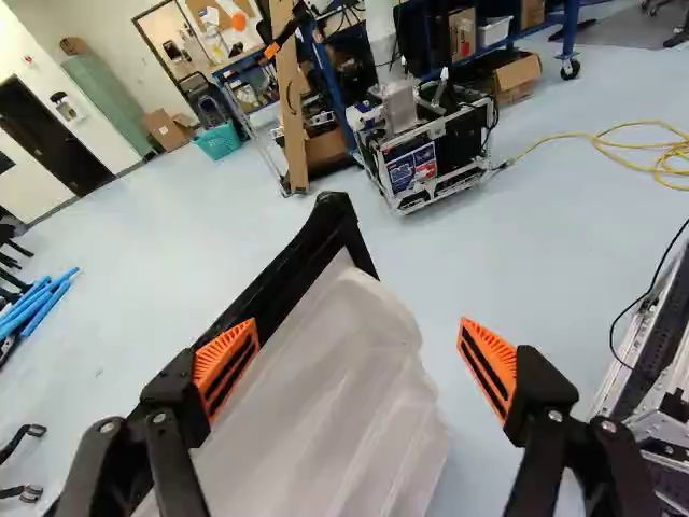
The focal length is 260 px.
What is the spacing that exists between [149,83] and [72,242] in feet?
13.00

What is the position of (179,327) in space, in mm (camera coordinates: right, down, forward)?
(-979, 327, 1418)

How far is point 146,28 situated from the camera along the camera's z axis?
4.89m

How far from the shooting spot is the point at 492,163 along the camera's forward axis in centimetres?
152.8

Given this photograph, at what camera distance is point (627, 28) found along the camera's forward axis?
2.24m

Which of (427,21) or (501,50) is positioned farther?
(501,50)

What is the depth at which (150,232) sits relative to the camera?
257.4 centimetres

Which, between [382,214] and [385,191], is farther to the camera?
[382,214]

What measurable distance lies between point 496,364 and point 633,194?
1.52 metres

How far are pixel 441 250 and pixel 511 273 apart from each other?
306 millimetres

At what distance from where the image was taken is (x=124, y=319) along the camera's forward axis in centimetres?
166.4

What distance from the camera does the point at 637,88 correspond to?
61.30 inches

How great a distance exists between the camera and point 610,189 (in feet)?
3.73

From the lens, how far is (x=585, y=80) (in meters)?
1.83

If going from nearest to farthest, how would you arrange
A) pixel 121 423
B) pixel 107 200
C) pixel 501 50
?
pixel 121 423
pixel 501 50
pixel 107 200

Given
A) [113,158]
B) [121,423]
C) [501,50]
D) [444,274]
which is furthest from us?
[113,158]

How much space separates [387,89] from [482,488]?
4.851 feet

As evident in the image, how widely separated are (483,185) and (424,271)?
677 millimetres

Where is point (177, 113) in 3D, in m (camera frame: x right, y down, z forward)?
(-3.884, -3.390, 5.513)

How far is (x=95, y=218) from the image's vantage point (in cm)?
365.3

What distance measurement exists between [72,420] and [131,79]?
6.65 m

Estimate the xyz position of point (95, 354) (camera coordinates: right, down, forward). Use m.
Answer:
(-1.567, 0.516, 1.507)
